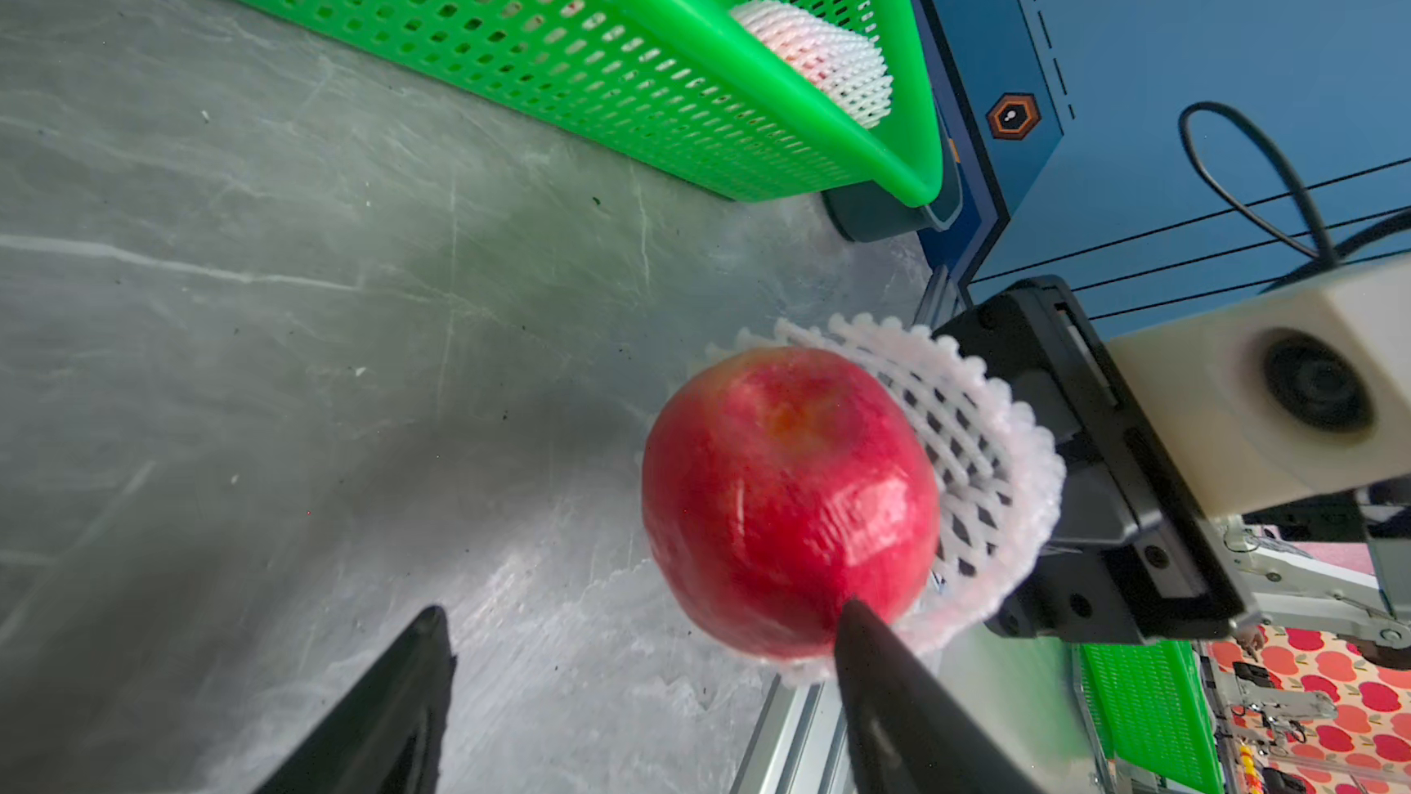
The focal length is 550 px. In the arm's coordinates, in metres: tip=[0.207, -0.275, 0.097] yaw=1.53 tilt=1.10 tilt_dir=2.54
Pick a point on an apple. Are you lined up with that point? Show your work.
Apple: at (790, 503)
Where the gripper would land if lowered straight down: (426, 607)
Gap right in the image ≈ 0.012 m
Gap up in the image ≈ 0.020 m
Image right, in the arm's axes = (cos(yaw), sin(yaw)) = (cos(1.53), sin(1.53)) = (0.041, 0.999)
Image up, in the arm's axes = (-sin(yaw), cos(yaw)) = (-0.999, 0.041)
Move = gap right * image right + gap up * image up = 0.012 * (0.041, 0.999) + 0.020 * (-0.999, 0.041) = (-0.019, 0.013) m
Target = tip + move = (0.207, -0.275) + (-0.019, 0.013) = (0.188, -0.262) m
Distance to move = sqrt((-0.019)^2 + 0.013^2) = 0.023 m
Lined up (within 0.02 m)? 0.023 >= 0.02, so no
